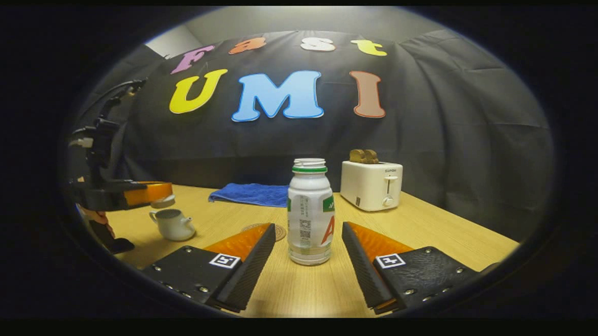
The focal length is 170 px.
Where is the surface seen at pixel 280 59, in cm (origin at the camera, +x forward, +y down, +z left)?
(65.8, -60.6, 9.3)

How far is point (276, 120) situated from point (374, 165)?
44.5cm

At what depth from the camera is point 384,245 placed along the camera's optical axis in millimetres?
91

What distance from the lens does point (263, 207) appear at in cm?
49.1

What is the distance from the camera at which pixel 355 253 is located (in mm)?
97

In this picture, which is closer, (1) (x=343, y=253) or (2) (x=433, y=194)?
(1) (x=343, y=253)

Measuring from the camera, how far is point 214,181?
2.296ft

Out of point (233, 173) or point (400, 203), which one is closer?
point (400, 203)

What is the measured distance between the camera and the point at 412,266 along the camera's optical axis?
56 millimetres

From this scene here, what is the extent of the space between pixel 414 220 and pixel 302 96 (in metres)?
0.654

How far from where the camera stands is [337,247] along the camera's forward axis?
25.7cm

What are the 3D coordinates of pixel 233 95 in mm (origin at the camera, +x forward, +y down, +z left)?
(673, -385, 302)

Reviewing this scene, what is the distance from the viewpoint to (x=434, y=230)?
0.854 ft

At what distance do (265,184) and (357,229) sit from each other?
0.593 metres

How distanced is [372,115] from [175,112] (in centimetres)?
98.1

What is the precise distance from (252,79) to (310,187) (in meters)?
0.723

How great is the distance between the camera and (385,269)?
59mm

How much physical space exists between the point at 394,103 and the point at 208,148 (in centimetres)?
89.8

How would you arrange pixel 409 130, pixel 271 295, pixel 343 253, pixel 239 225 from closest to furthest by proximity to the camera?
pixel 271 295 < pixel 343 253 < pixel 239 225 < pixel 409 130

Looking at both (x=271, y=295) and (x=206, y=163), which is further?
(x=206, y=163)

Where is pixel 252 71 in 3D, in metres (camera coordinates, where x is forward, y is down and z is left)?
(0.665, -0.531, 0.227)

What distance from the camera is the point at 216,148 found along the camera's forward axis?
0.688 metres

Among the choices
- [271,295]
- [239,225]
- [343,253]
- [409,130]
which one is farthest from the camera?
[409,130]
